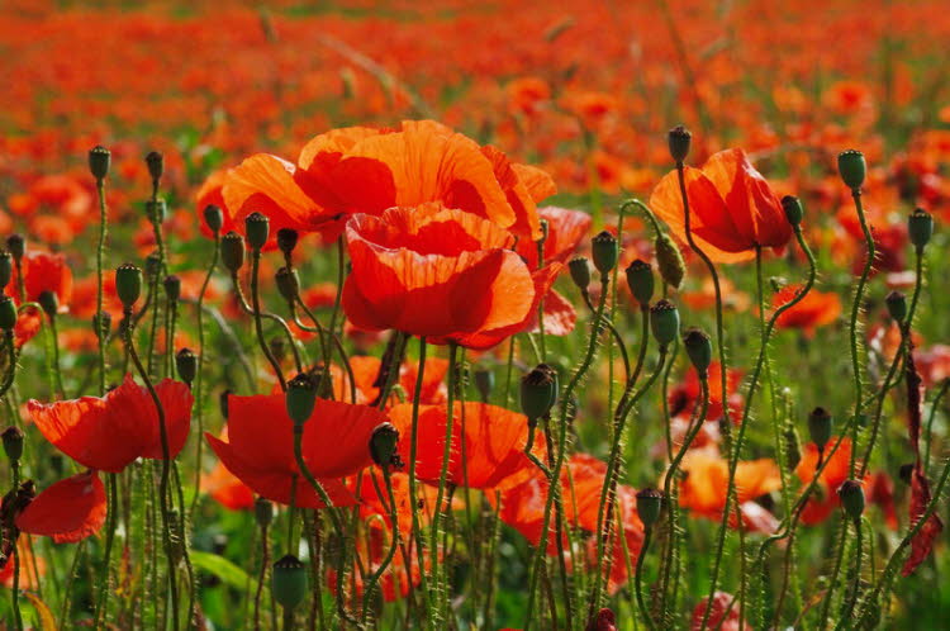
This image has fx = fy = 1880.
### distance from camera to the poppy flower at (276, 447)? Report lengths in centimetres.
approximately 65.9 cm

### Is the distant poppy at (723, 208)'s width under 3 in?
yes

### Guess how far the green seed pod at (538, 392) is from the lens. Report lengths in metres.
approximately 0.647 m

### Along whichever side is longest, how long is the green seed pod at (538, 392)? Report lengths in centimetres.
approximately 2.1 cm

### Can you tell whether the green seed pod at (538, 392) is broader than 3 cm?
no

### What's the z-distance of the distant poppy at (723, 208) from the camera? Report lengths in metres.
approximately 0.745 m

